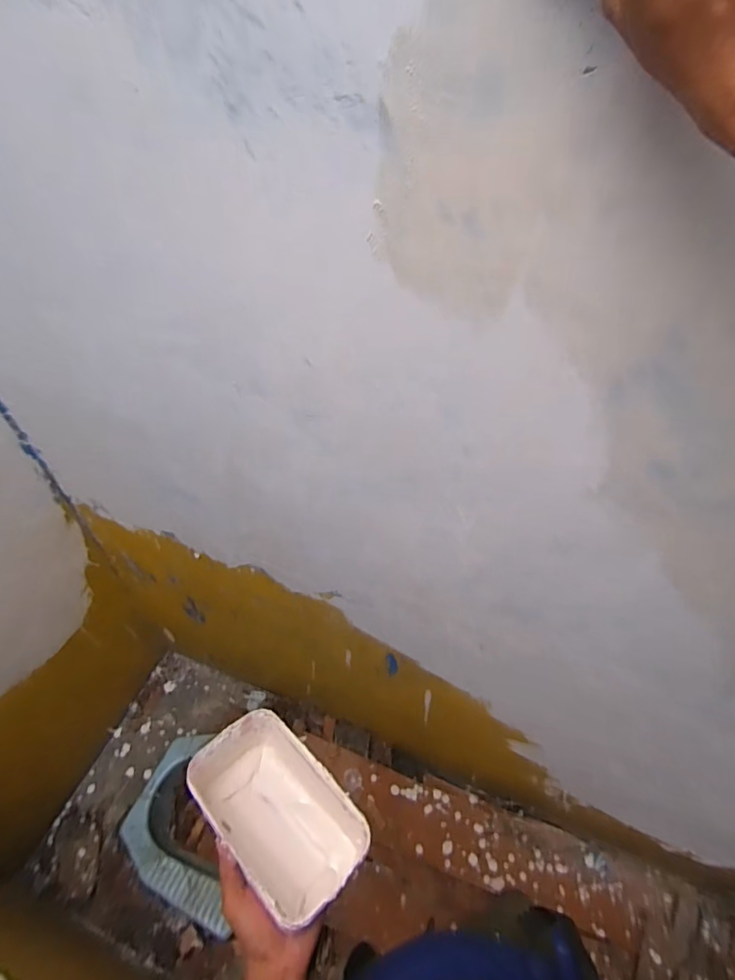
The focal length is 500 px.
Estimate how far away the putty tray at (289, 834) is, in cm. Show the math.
Edge pixels: (220, 732), (337, 897)
Real span ≈ 21.3 cm
Span in the image = sqrt((337 - 220)^2 + (897 - 732)^2) = 202 px
Distance from the camera = focal length * real span / span in the image = 500 * 21.3 / 202 = 52.7 cm
